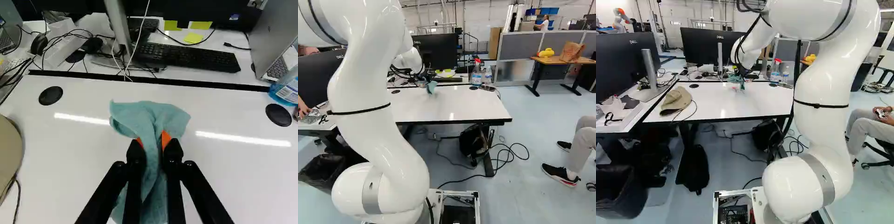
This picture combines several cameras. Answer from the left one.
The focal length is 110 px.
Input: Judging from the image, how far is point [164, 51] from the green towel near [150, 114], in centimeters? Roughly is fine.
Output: 42
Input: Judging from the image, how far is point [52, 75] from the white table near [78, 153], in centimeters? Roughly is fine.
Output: 38
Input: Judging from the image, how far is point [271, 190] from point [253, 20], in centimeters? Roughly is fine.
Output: 76
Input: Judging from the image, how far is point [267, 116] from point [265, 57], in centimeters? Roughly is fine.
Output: 23
